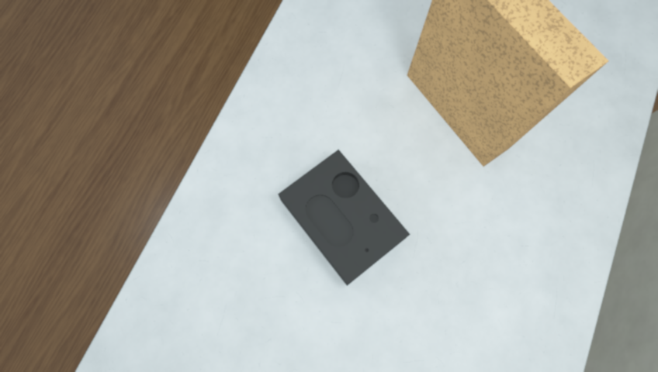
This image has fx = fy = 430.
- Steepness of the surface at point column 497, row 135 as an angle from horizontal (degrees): 90
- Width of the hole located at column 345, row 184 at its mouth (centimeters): 3.6
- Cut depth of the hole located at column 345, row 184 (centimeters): 1.5
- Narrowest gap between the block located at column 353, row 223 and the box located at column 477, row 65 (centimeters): 15.3
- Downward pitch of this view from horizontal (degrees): 74
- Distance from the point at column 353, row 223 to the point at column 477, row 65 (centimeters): 23.6
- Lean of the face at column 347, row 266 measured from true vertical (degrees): 90
